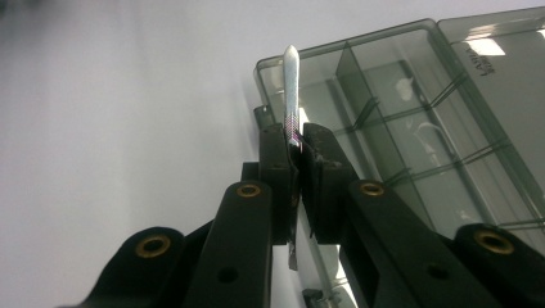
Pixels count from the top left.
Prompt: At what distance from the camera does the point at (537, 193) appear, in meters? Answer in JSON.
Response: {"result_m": 0.159}

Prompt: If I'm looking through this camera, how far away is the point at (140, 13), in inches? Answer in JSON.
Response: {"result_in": 9.9}

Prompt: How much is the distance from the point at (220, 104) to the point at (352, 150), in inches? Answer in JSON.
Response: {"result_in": 4.2}

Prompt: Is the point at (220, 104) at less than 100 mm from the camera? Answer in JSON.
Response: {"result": false}

